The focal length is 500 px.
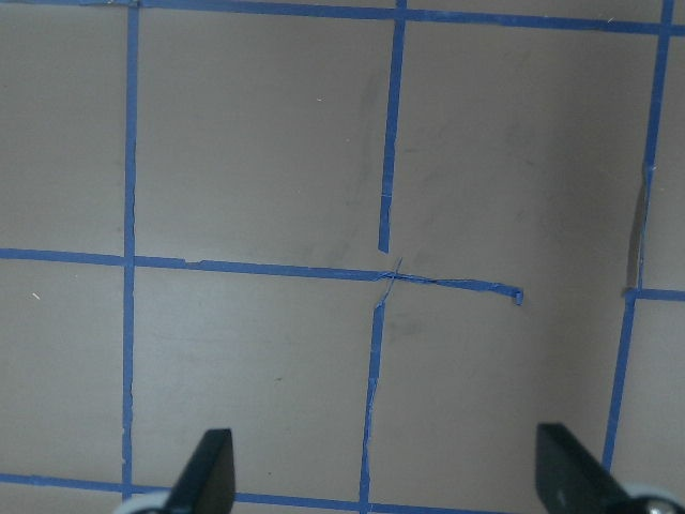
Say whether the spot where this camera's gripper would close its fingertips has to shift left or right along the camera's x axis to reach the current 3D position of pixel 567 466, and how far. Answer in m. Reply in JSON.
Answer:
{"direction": "right", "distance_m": 0.044}

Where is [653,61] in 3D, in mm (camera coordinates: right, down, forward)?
(276, -176, 441)

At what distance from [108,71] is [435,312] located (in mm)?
380

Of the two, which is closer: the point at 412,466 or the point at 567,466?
the point at 567,466

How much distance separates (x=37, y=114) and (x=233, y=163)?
0.625 ft

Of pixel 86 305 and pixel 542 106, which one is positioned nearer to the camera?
pixel 542 106

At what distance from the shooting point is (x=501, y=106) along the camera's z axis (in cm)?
45.1

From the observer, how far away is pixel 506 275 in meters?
0.47

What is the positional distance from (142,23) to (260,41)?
0.11 meters

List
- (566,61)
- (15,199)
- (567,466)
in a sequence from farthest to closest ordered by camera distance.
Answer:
(15,199) > (566,61) > (567,466)

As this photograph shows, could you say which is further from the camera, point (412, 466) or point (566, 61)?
point (412, 466)

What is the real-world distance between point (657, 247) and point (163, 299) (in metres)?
0.47

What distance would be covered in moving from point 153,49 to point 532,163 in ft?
1.19

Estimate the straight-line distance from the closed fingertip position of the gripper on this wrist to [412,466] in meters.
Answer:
0.38

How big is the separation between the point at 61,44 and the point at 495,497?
1.989 feet

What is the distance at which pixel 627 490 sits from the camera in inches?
19.63

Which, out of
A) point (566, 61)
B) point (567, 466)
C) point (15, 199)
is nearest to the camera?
point (567, 466)

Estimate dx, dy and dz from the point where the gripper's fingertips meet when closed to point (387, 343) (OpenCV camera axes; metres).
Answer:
(0.031, 0.025, 0.325)

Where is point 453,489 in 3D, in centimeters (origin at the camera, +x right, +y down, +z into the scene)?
(11.1, 23.5, 50.4)

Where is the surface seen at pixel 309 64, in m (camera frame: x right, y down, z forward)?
(-0.031, -0.176, 0.451)

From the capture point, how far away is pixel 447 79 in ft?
1.47

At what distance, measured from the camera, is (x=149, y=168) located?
0.47m

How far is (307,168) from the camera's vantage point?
464 millimetres

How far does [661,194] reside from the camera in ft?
1.50

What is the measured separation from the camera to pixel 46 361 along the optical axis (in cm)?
49.9

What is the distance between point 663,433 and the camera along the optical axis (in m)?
0.49

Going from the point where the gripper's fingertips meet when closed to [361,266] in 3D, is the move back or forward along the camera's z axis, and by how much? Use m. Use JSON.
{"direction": "forward", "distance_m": 0.315}
